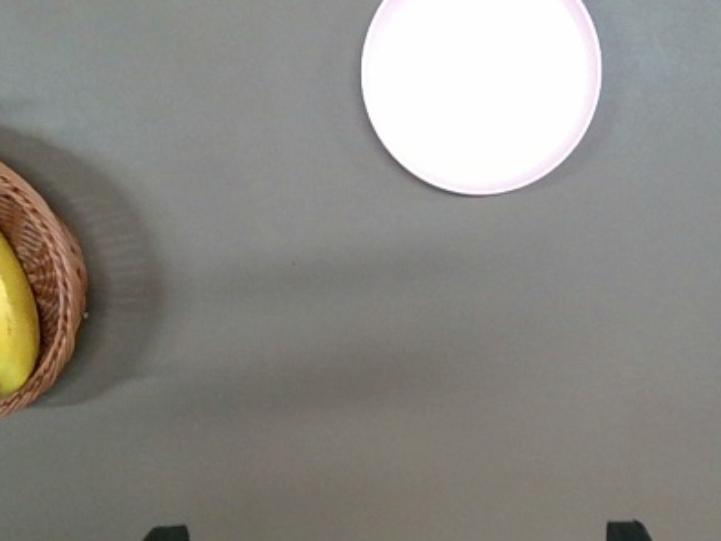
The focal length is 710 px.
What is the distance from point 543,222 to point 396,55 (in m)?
0.190

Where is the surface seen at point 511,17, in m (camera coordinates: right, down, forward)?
(0.124, -0.209, 0.570)

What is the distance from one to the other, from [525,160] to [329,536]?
0.408 m

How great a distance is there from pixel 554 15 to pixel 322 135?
220mm

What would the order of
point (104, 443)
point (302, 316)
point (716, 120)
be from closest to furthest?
point (716, 120)
point (302, 316)
point (104, 443)

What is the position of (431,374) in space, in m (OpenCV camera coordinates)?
(0.066, 0.097, 0.648)

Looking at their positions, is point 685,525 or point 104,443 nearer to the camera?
point 685,525

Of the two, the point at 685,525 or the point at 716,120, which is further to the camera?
the point at 685,525

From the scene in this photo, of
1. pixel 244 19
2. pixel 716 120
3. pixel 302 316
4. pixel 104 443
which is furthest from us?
pixel 104 443

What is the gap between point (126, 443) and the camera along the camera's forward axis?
2.319ft

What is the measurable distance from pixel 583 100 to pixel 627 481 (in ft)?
1.170

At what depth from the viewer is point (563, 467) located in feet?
2.118

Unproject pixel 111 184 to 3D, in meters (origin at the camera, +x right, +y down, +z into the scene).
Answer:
(-0.220, -0.077, 0.659)

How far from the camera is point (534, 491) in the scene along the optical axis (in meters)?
0.654

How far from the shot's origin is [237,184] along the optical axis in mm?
642

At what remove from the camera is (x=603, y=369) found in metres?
0.622

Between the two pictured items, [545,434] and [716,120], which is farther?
[545,434]

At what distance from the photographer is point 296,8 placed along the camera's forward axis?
605mm

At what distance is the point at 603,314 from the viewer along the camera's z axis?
613mm

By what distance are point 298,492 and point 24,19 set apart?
492 millimetres

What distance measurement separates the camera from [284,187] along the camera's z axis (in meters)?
0.636

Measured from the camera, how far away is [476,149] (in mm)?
594

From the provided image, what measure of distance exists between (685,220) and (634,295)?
7.9 cm
